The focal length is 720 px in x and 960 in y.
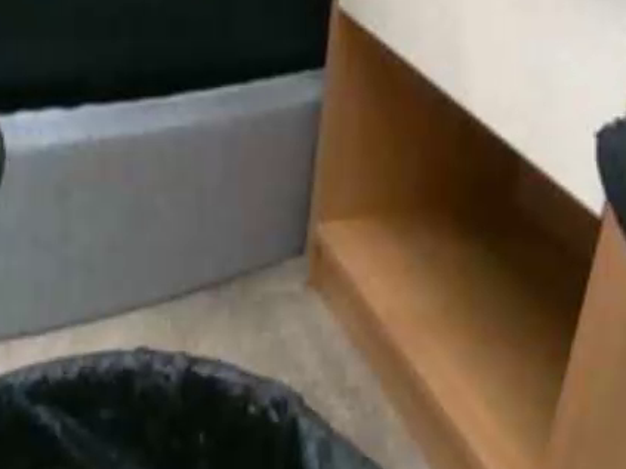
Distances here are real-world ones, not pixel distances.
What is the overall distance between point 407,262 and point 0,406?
1.890ft

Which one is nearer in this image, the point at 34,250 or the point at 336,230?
the point at 34,250

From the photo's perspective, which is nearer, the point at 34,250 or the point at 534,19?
the point at 534,19

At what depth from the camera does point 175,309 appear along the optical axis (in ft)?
2.747

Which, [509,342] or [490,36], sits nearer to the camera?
[490,36]

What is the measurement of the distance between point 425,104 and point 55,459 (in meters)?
0.618

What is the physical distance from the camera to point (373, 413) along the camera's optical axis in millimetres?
768

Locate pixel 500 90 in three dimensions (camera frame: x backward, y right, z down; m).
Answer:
(-0.578, 0.146, -0.086)

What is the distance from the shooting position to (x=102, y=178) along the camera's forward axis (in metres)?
0.732

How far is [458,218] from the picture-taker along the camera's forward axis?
3.030ft

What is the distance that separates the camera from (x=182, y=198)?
2.612 ft

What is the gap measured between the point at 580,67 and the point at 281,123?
1.297 feet

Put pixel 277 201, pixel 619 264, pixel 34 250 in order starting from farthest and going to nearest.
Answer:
pixel 277 201 → pixel 34 250 → pixel 619 264

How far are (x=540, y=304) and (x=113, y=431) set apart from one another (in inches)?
22.41

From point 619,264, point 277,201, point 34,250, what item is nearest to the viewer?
point 619,264

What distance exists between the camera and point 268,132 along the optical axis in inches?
32.64

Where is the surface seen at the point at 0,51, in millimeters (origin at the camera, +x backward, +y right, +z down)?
(-681, -312, -137)

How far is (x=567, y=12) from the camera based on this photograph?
1.667 ft

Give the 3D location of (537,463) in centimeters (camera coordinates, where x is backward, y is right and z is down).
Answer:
(-65.1, 19.0, 14.5)

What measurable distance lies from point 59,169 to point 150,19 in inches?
6.01

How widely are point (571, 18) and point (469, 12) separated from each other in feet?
0.349

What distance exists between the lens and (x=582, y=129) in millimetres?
512

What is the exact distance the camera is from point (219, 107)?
2.611 ft
